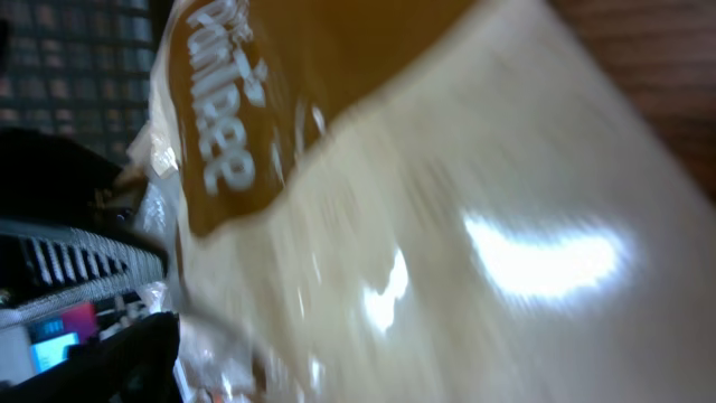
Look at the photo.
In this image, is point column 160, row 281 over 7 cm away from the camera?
yes

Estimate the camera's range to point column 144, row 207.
16.9 cm

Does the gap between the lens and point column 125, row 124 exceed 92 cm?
no

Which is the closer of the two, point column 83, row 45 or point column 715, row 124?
point column 715, row 124

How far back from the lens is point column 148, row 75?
46.2 cm

